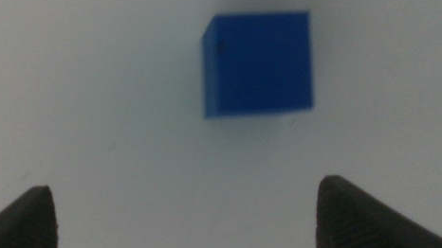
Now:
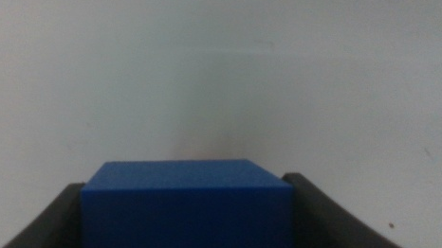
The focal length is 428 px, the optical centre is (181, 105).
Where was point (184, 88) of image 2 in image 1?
out of view
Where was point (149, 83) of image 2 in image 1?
out of view
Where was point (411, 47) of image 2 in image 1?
out of view
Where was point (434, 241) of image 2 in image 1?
out of view
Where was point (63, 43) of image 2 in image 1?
[389, 183]
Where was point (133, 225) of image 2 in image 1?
moved
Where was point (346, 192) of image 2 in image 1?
out of view
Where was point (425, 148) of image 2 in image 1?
out of view
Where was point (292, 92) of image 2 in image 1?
out of view
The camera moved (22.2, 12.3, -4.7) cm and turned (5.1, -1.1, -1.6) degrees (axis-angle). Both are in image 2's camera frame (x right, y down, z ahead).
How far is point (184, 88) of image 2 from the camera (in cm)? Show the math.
Same point in image 1: out of view, so can't triangulate
Depth by eye ≈ 31.0 cm
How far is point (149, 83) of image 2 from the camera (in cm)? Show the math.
Same point in image 1: out of view, so can't triangulate
Depth by eye ≈ 30.9 cm
